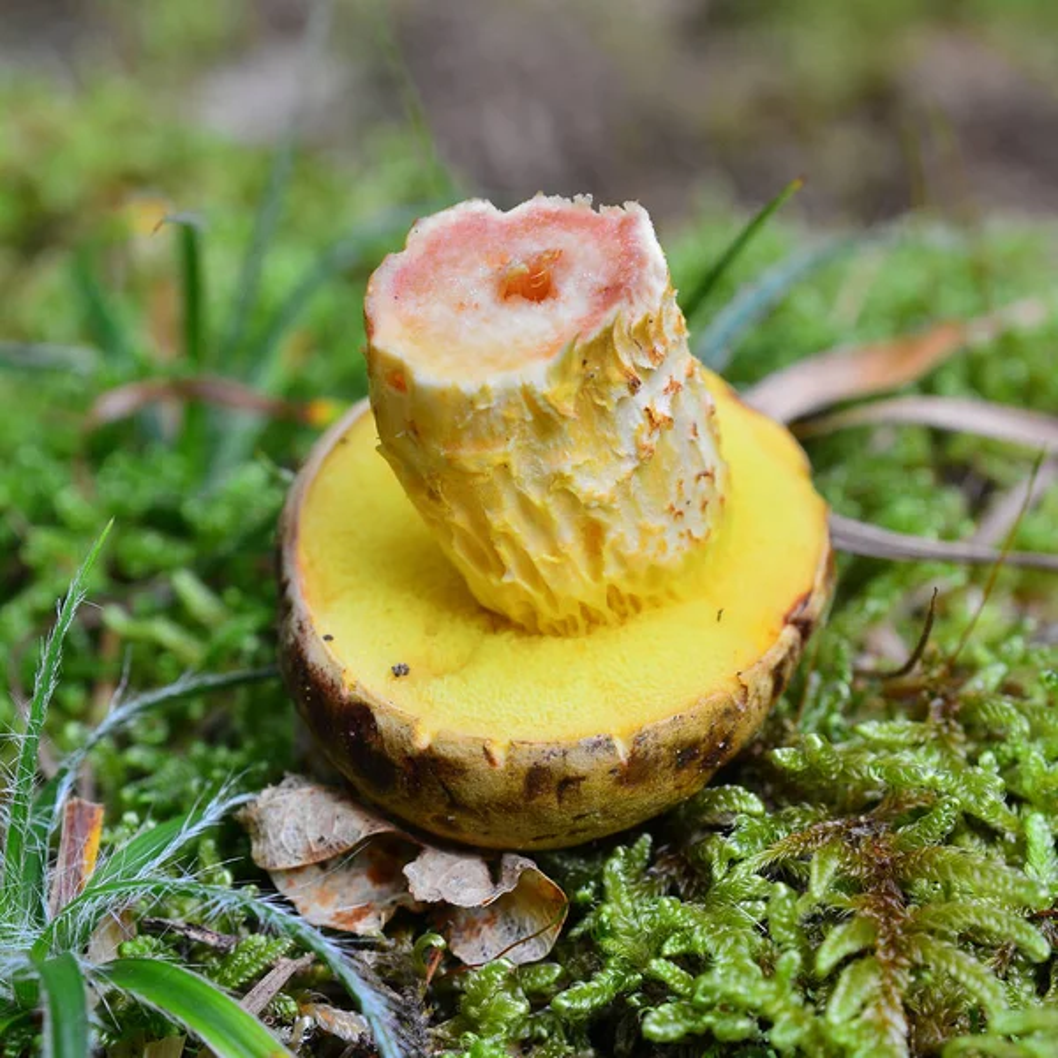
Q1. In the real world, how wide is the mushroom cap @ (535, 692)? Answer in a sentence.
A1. My estimate is 2.1in.

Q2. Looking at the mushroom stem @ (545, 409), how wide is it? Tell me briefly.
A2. Probably around 1.2in.

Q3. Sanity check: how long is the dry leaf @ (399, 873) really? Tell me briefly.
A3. Looks like 1.4in.

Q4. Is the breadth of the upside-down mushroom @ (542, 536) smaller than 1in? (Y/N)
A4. N

